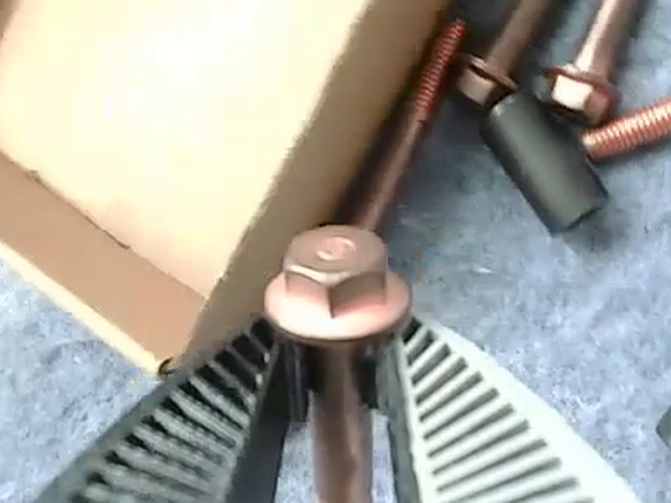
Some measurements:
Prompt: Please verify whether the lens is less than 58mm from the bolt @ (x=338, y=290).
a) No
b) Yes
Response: a

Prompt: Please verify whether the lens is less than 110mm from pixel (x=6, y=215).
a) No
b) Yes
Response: a

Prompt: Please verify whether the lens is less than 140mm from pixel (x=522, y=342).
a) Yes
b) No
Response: b

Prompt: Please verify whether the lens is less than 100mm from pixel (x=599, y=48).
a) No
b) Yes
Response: a

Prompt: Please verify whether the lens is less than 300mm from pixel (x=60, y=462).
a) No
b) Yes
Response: b

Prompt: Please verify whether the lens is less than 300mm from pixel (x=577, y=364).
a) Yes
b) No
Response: a

